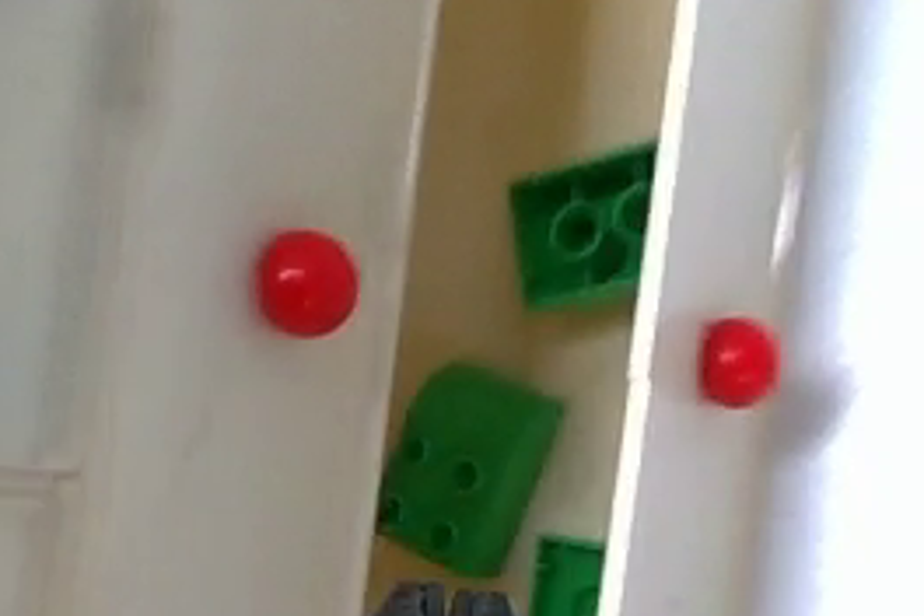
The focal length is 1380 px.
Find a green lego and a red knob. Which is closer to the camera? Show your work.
Green lego: at (477, 435), depth ≈ 33.2 cm
Red knob: at (306, 274), depth ≈ 23.6 cm
Comparison: 23.6 < 33.2
Answer: red knob
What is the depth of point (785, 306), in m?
0.322
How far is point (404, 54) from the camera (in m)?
0.267
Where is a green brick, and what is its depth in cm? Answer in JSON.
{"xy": [572, 565], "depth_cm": 32.5}
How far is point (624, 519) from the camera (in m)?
0.253
